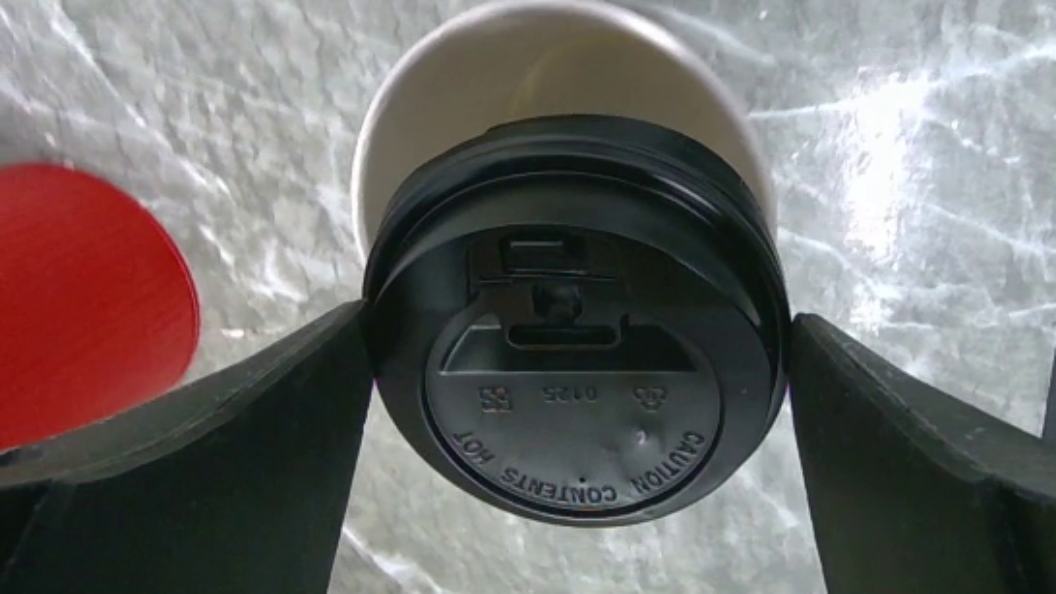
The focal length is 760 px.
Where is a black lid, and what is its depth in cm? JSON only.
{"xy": [577, 327], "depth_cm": 13.7}
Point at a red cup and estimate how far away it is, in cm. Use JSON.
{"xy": [97, 285], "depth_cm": 25.8}
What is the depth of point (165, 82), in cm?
26.5
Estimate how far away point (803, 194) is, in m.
0.26
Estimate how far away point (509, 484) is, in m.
0.16
